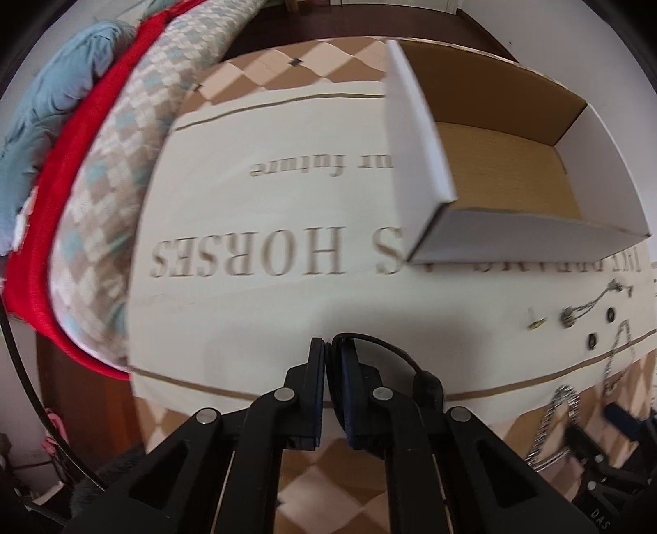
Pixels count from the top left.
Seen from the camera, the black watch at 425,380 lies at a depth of 11.3 cm.
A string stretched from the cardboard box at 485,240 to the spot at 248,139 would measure 18.0 cm.
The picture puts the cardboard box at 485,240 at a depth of 9.7 cm.
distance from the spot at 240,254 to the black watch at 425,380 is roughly 13.0 cm
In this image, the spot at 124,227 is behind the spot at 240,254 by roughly 6.1 cm.
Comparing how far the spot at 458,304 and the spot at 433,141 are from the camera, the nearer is the spot at 433,141.
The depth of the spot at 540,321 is 12.2 cm.
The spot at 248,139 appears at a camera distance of 17.1 cm.
